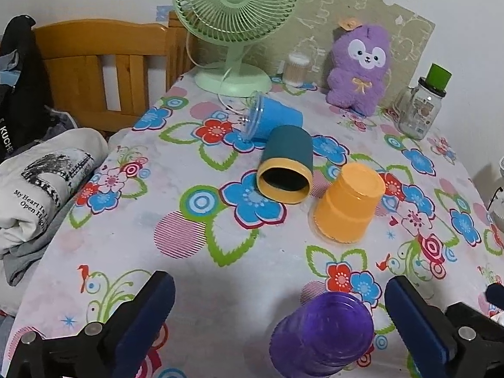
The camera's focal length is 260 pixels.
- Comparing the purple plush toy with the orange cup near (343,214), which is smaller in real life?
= orange cup
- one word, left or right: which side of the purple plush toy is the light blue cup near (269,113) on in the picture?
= left
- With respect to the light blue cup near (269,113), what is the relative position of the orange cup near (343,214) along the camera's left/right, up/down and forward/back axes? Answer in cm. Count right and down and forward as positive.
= 8.1, 13.8, -9.0
